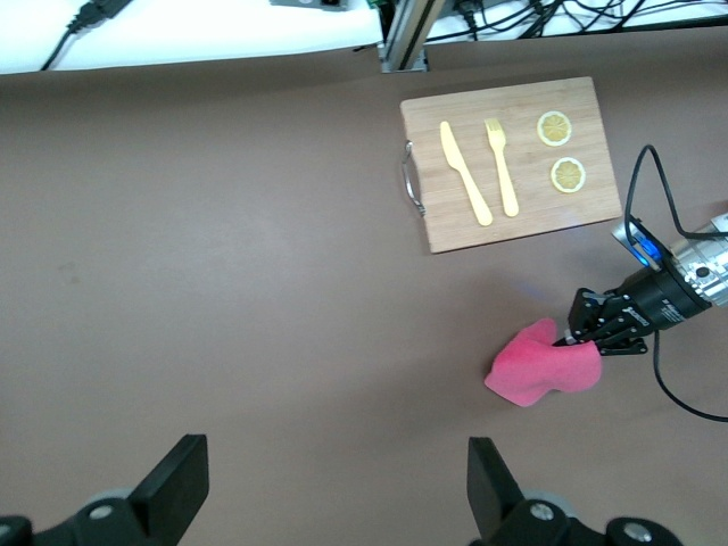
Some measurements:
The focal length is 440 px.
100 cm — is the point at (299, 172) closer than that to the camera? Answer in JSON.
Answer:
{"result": true}
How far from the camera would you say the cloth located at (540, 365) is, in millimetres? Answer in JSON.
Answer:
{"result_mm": 582}
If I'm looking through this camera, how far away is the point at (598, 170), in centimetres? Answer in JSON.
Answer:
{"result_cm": 73.2}
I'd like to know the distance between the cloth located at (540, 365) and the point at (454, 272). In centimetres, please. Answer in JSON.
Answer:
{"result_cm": 19.0}
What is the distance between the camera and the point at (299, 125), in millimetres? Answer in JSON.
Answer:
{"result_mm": 661}
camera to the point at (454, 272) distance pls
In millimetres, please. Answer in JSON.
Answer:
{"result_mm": 690}
